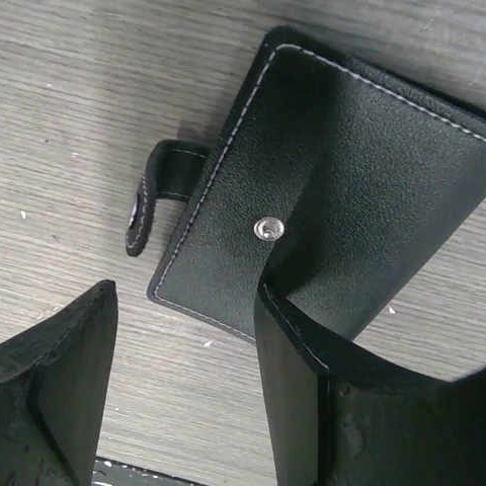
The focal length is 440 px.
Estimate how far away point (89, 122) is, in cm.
14.2
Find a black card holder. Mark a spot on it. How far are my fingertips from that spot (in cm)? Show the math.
Where the fingertips would meet: at (184, 294), depth ≈ 14.9 cm
Black card holder: at (356, 157), depth ≈ 11.4 cm
Forward = object depth - fingertip depth = 11.4 - 14.9 = -3.5 cm
Right of the fingertips ≈ 4.6 cm
Down from the fingertips ≈ -4.0 cm
Distance = sqrt(forward^2 + right^2 + down^2) = sqrt((-3.5)^2 + 4.6^2 + (-4.0)^2) = 7.0 cm
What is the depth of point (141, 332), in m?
0.198
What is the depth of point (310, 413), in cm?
7.6
